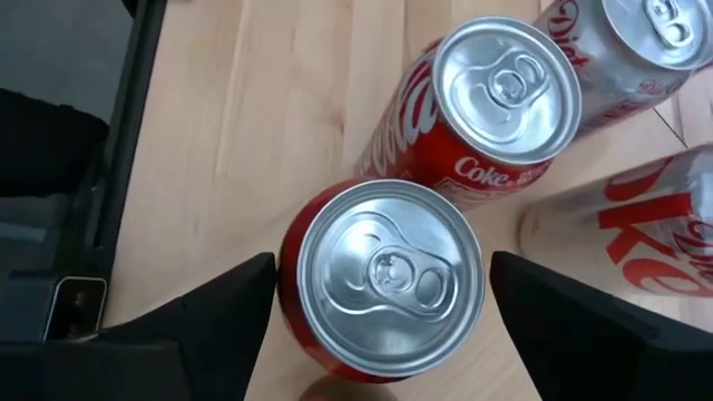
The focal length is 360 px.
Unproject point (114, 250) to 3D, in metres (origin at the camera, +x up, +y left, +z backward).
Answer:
(-0.031, 0.157, -0.235)

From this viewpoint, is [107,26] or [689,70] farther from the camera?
[107,26]

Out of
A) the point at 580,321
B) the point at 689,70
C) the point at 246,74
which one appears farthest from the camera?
the point at 246,74

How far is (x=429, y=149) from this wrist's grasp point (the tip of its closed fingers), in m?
0.04

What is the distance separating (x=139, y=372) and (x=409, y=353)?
0.06 metres

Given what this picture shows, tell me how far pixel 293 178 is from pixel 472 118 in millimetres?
173

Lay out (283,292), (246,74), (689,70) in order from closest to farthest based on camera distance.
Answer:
1. (283,292)
2. (689,70)
3. (246,74)

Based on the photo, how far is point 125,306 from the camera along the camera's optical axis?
0.23m

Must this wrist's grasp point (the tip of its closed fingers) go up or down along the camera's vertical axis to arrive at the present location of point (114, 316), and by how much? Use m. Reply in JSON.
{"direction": "down", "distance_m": 0.054}

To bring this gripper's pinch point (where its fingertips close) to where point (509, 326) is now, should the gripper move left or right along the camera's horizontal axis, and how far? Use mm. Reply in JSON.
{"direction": "right", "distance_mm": 31}

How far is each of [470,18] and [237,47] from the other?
206 mm

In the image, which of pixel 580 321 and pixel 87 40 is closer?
pixel 580 321

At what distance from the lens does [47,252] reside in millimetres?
198

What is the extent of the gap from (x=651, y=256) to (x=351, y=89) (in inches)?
8.67

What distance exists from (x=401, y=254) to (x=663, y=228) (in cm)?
12.5

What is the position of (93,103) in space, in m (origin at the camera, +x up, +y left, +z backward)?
(0.071, 0.185, -0.253)

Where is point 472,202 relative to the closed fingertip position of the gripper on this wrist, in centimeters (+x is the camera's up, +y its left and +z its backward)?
(1.9, -3.6, -3.3)

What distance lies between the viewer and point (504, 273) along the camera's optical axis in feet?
0.33

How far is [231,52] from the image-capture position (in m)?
0.28

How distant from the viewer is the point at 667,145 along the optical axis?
27.8 cm

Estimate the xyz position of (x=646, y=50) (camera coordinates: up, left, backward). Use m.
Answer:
(0.057, -0.109, -0.133)

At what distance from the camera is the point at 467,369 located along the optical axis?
0.22m

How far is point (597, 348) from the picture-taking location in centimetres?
6.6

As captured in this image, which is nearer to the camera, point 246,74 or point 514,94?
point 514,94

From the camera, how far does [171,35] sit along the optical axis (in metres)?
0.27

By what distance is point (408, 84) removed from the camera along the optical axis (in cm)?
13.0

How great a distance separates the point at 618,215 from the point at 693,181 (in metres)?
0.03
